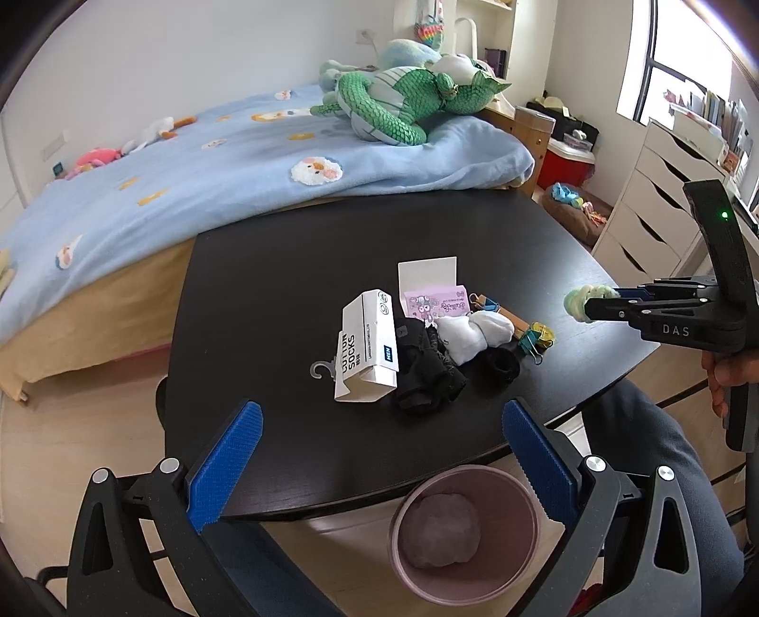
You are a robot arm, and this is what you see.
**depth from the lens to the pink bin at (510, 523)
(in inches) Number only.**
13.9

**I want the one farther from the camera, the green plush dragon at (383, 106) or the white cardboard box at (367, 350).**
green plush dragon

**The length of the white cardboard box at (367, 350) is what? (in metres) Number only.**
0.085

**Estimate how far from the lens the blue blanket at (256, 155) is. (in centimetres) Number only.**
51.0

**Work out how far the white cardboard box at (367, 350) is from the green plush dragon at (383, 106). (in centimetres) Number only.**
49.9

